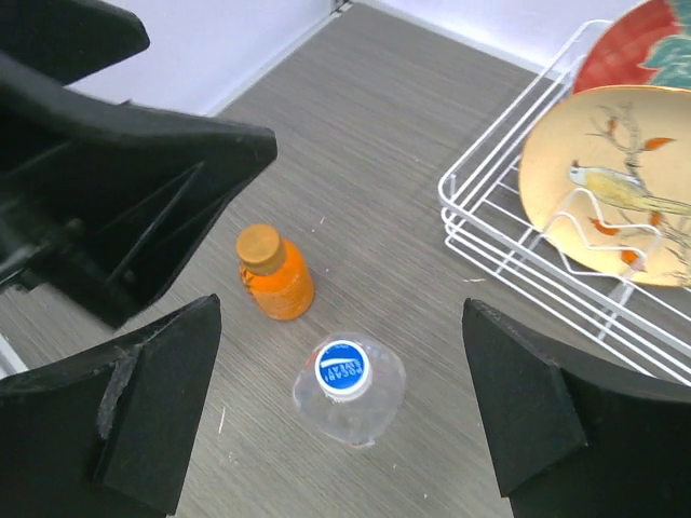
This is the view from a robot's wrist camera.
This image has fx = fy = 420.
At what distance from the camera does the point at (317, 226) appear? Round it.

The depth is 50cm.

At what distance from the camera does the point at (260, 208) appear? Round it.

The depth is 52cm.

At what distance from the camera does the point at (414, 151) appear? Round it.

The depth is 54cm.

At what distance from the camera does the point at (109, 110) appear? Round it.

The depth is 10cm.

